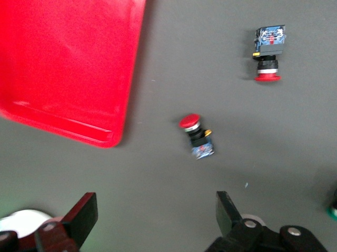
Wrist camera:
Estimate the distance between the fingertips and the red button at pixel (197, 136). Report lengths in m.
0.21
